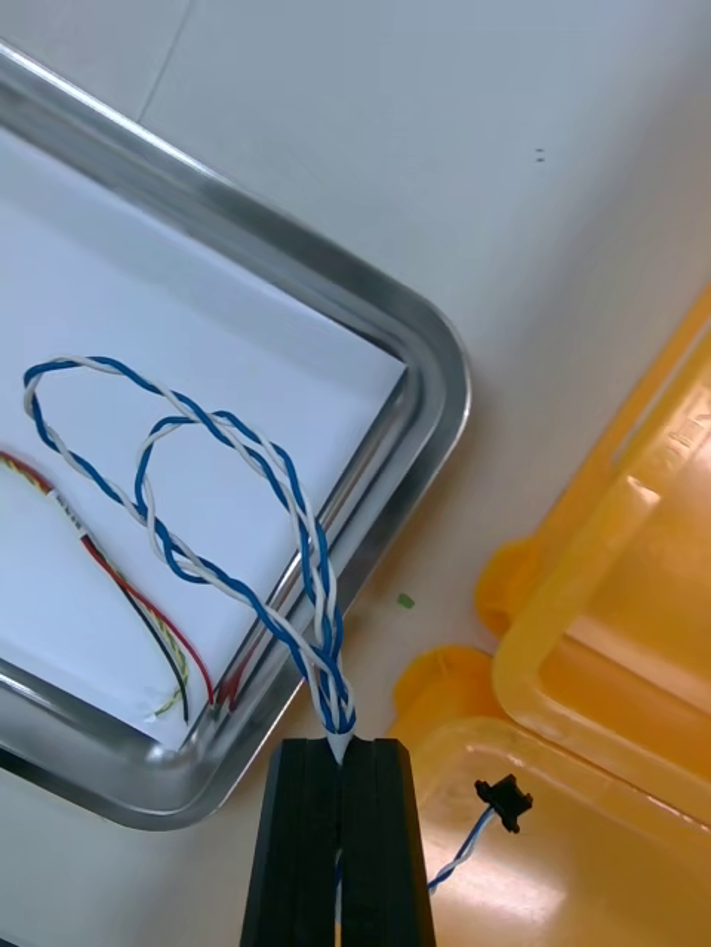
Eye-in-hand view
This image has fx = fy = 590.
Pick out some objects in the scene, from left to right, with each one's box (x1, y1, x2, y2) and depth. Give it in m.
- metal tray: [0, 46, 470, 830], 0.260 m
- white paper sheet: [0, 132, 403, 749], 0.232 m
- yellow plastic bin: [391, 648, 711, 947], 0.293 m
- small green scrap: [397, 592, 415, 610], 0.265 m
- yellow plastic bin: [477, 291, 711, 826], 0.264 m

